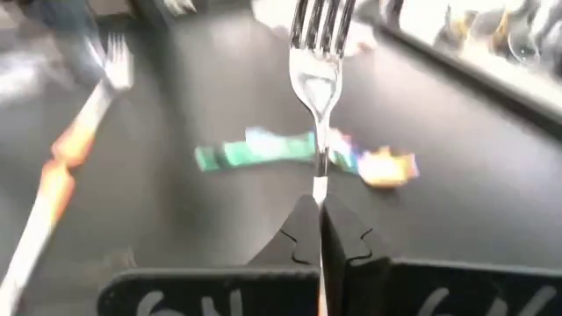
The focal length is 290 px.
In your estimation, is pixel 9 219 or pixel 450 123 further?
pixel 450 123

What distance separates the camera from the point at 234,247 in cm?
24.7

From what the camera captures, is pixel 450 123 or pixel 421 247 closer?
pixel 421 247

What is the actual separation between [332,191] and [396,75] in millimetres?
259

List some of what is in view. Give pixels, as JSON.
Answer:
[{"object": "narrow stem", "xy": [318, 179]}, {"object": "silver fork", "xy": [320, 61]}]

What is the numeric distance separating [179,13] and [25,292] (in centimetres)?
50.6

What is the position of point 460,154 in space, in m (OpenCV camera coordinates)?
(0.202, -0.006, 0.326)

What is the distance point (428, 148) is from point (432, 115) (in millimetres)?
68

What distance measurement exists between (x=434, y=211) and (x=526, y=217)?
3.40 inches

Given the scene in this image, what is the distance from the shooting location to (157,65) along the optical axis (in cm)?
44.9

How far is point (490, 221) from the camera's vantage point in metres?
0.265

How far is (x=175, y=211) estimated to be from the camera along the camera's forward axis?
271mm

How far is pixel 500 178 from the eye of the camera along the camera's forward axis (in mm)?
301

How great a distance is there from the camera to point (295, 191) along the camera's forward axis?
288 mm

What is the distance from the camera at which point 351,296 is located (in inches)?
2.50

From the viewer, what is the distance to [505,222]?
26.5 cm

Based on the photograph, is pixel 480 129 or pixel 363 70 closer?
pixel 480 129

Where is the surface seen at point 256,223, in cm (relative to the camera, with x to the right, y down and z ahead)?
(-2.5, 5.9, 26.3)
